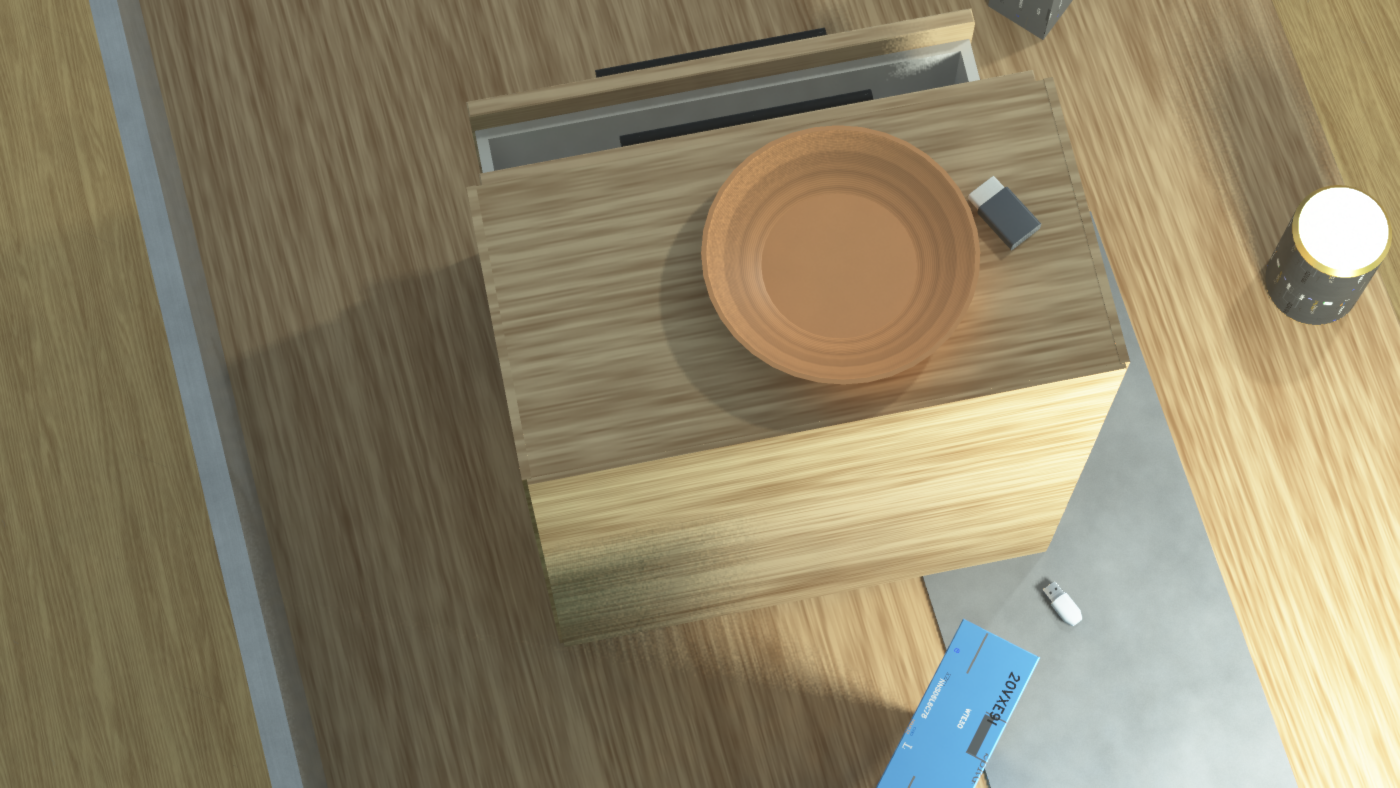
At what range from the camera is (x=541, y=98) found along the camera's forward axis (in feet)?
5.989

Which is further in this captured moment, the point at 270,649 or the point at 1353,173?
the point at 1353,173

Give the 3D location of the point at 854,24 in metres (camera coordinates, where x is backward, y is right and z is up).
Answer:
(-2.145, 0.125, 0.299)

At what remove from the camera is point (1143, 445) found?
2025mm

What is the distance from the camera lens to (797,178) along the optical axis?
5.372 feet

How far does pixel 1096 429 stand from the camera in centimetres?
171.8

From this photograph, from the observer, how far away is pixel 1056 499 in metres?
1.862

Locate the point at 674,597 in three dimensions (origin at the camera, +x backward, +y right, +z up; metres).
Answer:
(-1.903, -0.018, -0.146)

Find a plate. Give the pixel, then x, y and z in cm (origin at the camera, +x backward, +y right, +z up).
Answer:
[840,254], at (-162.8, 8.6, 8.6)

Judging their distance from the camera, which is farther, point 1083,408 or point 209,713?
point 209,713

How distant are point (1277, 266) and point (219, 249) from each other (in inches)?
32.33

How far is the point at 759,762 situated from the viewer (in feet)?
6.395

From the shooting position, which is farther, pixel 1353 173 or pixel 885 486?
pixel 1353 173

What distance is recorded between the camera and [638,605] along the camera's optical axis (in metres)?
1.904

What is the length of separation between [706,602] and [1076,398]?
1.310 ft

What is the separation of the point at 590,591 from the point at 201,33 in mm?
619

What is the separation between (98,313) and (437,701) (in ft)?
3.366

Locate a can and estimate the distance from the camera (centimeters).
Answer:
(1328, 254), 195.9 centimeters

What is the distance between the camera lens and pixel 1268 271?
80.91 inches
